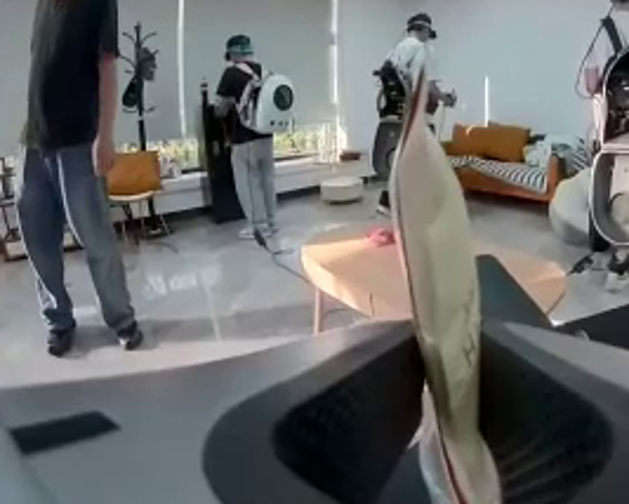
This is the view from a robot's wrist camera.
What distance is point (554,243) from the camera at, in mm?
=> Point (554,243) sits about 2034 mm away.
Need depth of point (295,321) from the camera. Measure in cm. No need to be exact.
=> It's 191 cm away.
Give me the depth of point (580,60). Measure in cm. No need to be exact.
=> The depth is 222 cm.
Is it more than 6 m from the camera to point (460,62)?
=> no
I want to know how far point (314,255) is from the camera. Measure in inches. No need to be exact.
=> Around 54 in.
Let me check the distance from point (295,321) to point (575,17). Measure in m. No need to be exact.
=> The distance is about 3.34 m.
